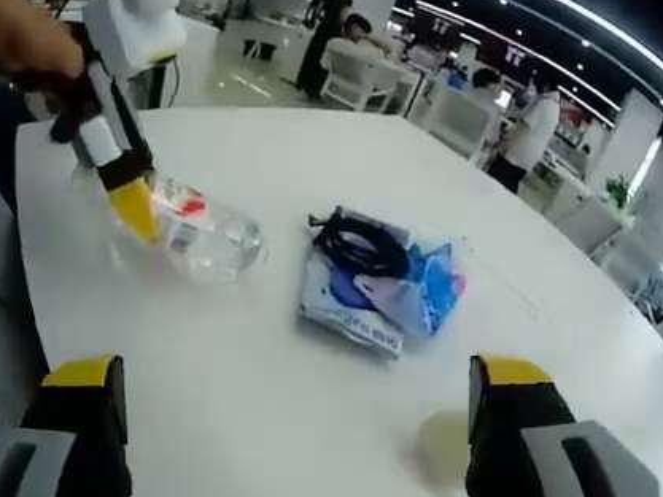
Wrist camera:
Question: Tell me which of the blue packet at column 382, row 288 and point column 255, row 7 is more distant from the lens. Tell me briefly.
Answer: point column 255, row 7

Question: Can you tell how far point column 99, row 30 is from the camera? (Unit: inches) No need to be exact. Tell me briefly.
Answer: Depth: 6 inches.

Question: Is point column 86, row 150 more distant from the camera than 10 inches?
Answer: no

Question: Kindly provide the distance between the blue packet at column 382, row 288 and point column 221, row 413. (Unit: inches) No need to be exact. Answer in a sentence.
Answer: I'd say 8 inches.

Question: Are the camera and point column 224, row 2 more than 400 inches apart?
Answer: no

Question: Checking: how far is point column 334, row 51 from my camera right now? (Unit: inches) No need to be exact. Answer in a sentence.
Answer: That's 108 inches.

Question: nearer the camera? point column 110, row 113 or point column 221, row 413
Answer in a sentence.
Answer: It's point column 110, row 113.

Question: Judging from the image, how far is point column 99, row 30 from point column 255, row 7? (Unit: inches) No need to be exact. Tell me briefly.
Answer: Best guess: 252 inches.

